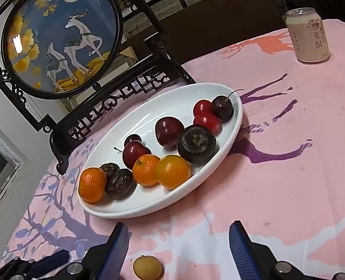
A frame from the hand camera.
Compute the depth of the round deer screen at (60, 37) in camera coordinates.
41.0 cm
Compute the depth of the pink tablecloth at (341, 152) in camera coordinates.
15.3 cm
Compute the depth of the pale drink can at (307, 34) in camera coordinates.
26.1 cm
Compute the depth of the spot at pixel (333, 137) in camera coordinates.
17.0 cm
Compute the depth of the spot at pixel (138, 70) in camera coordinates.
48.2 cm
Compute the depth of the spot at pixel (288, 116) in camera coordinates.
22.6 cm
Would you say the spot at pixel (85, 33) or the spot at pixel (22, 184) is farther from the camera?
the spot at pixel (22, 184)
